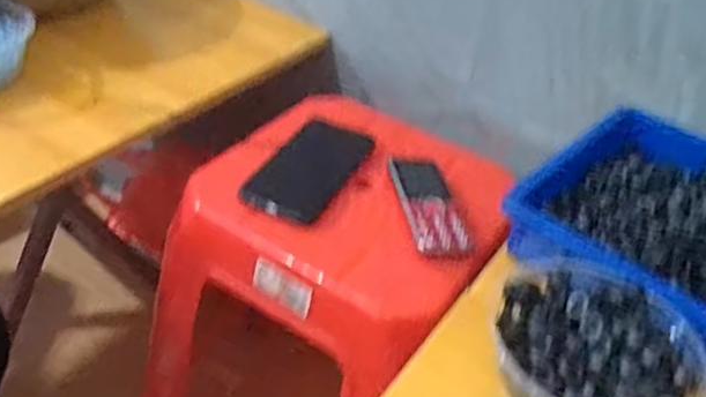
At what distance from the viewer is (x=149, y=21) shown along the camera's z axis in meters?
0.861

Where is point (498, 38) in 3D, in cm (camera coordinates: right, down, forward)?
(16.0, -17.7, 78.8)

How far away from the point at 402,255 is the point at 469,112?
0.271 metres

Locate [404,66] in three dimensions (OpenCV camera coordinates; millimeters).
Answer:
(62, -161, 860)

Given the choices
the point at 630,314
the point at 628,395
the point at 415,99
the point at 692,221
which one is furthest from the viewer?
the point at 415,99

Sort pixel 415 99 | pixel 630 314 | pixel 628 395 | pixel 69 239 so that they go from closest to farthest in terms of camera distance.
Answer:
pixel 628 395
pixel 630 314
pixel 415 99
pixel 69 239

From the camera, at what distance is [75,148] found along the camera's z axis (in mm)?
635

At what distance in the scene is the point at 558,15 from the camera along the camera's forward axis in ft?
2.429

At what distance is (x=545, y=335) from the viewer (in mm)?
454

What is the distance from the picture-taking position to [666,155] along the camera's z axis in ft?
2.206

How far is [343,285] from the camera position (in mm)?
626

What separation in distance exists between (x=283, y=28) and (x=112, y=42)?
21.2 cm

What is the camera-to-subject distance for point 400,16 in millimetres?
840

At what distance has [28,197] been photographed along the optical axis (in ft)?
1.961

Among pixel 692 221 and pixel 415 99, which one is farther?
pixel 415 99

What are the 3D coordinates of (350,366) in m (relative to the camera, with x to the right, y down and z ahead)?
(-0.003, 0.147, 0.628)

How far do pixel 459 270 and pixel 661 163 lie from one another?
0.215 m

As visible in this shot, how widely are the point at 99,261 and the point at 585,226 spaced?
89.0 cm

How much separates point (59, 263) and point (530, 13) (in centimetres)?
85.1

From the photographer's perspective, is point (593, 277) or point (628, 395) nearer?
point (628, 395)

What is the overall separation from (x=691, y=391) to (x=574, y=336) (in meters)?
0.075

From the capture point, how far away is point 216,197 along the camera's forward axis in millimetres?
660
